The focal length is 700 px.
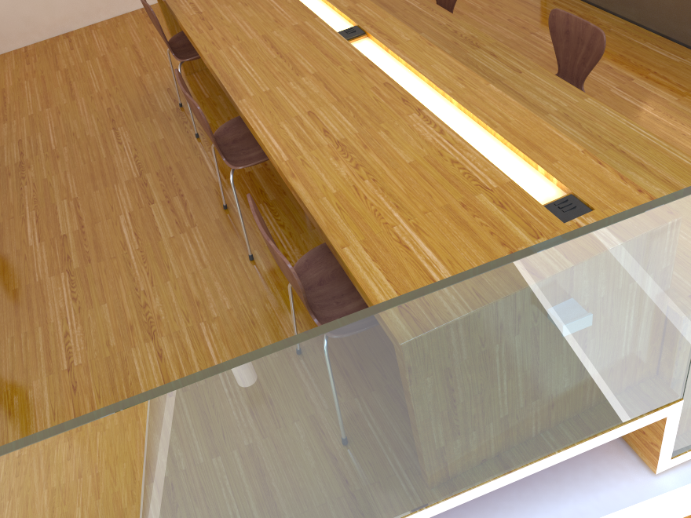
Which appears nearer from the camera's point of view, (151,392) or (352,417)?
(151,392)

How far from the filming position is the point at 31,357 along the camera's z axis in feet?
8.59

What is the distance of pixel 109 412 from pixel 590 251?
102cm

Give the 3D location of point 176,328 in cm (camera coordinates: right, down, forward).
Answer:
(-63, 26, 259)

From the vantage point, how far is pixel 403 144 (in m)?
2.12

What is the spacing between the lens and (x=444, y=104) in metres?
2.29

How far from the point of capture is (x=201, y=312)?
2.63m

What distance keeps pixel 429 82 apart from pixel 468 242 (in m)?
0.87

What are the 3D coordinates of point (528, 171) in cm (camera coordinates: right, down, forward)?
(51, -24, 194)

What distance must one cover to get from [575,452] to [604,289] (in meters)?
0.62

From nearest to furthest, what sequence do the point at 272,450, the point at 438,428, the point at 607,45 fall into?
the point at 272,450
the point at 438,428
the point at 607,45

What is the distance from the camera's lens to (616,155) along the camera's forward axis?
7.84 feet

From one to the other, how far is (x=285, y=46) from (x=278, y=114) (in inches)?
21.4

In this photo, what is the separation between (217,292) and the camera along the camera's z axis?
8.84 ft

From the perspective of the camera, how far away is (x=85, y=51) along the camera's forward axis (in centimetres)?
485

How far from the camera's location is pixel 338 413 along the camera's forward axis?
1.52 metres

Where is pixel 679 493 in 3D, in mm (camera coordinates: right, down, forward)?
(1067, 748, 2205)

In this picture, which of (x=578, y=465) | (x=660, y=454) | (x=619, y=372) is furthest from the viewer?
(x=578, y=465)

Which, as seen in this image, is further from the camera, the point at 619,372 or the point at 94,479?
the point at 619,372

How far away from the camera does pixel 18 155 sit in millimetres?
3871

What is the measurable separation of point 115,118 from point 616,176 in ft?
9.92

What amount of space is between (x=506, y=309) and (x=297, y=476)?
61 cm

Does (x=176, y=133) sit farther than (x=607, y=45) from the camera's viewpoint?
No
